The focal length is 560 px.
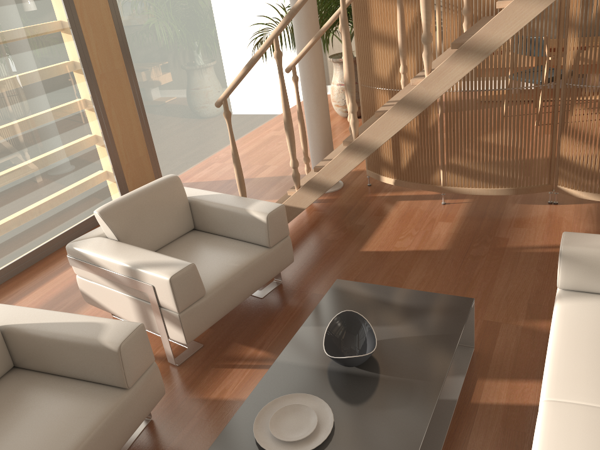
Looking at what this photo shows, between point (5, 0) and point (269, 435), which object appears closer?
point (269, 435)

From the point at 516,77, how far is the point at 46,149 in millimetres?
3435

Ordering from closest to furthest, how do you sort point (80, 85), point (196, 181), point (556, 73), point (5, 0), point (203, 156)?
point (556, 73)
point (5, 0)
point (80, 85)
point (196, 181)
point (203, 156)

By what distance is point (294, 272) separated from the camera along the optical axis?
3616mm

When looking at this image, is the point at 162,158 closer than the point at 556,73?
No

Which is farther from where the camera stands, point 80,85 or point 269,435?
point 80,85

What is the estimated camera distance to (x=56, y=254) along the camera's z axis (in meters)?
4.36

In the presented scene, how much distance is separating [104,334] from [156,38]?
3748 millimetres

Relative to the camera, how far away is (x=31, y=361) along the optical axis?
93.8 inches

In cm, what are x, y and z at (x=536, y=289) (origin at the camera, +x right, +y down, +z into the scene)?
(132, 36, 309)

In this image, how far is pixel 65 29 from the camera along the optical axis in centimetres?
433

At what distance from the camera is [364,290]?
2.77 metres

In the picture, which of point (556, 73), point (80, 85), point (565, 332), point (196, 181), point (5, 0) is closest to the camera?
point (565, 332)

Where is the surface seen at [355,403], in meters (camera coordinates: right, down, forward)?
(0.21, 0.67, 2.09)

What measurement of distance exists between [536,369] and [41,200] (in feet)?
11.9

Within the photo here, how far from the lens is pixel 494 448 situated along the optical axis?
2184 millimetres

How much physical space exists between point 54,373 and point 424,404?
1.52 meters

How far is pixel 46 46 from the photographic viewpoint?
165 inches

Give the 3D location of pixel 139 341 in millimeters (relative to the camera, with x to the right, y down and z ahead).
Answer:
(-648, 471, 2260)

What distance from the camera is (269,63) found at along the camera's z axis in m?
7.05

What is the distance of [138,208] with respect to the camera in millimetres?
3181

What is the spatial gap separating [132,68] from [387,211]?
103 inches

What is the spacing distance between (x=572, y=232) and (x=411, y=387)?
1026 mm
